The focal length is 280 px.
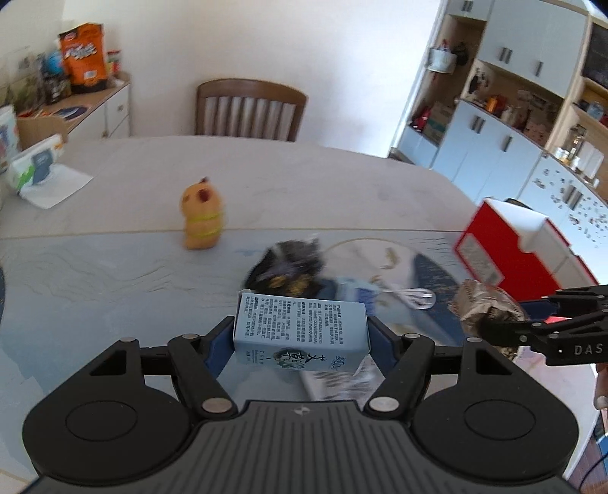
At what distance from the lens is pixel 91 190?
0.34 metres

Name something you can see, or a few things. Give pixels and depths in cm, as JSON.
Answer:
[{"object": "pouch", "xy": [488, 308], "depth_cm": 18.3}, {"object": "small pale-blue carton", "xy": [301, 327], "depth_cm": 12.9}, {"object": "counter", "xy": [132, 266], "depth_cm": 26.9}]

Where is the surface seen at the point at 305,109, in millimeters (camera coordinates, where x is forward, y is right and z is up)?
(1157, 18, 643)

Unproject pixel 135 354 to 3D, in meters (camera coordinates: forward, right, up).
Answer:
(0.080, -0.055, -0.034)

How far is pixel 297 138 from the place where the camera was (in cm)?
124.7

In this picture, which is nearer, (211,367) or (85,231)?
(211,367)

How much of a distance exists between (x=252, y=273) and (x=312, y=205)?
199 mm

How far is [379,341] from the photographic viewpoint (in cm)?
11.7

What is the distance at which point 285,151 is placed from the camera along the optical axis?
56.0cm

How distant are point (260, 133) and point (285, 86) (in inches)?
9.53

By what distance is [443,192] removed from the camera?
628 mm

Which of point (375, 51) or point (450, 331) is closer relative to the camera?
point (450, 331)

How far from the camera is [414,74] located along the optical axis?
3.682 ft

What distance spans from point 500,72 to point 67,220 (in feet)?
9.98

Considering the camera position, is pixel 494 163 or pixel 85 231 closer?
pixel 85 231

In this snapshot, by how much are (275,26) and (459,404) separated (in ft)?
4.05

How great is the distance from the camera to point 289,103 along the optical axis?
1054 mm

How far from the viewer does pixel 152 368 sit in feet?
0.28
